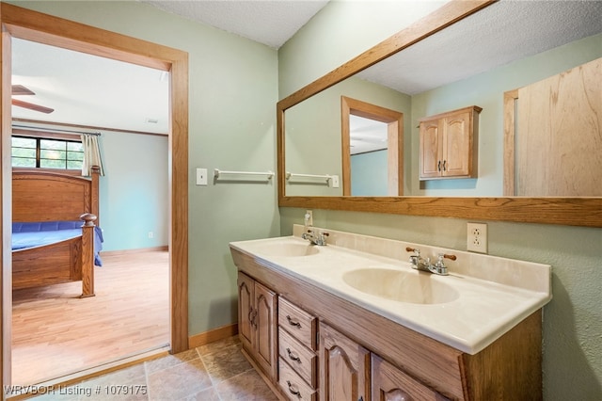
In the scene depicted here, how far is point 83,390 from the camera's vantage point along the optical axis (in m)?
1.46

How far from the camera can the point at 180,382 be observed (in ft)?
4.94

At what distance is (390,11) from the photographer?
50.9 inches

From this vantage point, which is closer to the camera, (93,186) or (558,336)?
(558,336)

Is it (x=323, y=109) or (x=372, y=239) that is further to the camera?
(x=323, y=109)

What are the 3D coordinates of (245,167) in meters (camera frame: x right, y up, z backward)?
(-0.43, 0.26, -2.06)

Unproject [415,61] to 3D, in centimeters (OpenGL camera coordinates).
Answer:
(53, 64, -121)

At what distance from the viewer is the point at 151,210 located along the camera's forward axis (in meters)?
5.09

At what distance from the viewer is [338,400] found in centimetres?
96

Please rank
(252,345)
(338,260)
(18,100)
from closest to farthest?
(338,260)
(252,345)
(18,100)

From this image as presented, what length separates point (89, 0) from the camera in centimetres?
151

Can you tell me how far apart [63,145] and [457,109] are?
18.9 feet

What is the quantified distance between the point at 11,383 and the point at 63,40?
6.39 feet

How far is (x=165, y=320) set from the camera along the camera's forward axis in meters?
2.32

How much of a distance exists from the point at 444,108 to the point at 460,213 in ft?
1.46

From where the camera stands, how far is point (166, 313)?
2461mm

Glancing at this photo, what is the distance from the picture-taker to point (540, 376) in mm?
848

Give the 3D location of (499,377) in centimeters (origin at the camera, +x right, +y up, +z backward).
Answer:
(51, -46, -68)

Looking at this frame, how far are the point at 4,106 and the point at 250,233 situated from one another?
154 centimetres

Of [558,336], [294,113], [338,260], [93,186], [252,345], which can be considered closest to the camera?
[558,336]

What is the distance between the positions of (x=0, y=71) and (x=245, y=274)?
162 cm

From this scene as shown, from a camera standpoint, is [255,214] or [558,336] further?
[255,214]

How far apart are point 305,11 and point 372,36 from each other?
2.14 ft
